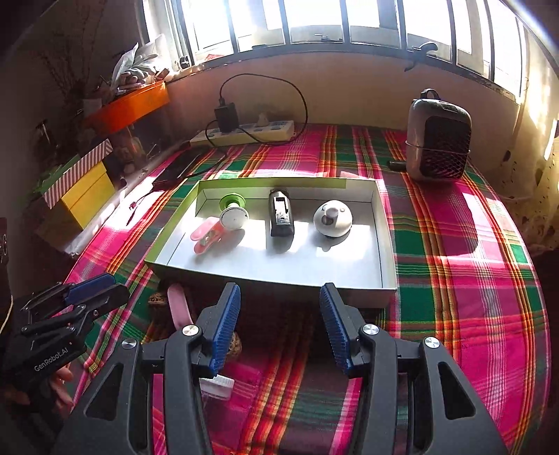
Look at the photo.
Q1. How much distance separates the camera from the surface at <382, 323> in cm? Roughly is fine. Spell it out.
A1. sixteen centimetres

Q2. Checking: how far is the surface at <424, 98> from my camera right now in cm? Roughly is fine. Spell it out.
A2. twenty-three centimetres

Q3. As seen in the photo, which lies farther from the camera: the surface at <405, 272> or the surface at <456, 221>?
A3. the surface at <456, 221>

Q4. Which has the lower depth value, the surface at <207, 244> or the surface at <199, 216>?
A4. the surface at <207, 244>

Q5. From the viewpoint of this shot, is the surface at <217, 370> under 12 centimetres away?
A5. yes

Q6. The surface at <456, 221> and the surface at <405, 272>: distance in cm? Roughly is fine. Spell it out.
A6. thirteen centimetres

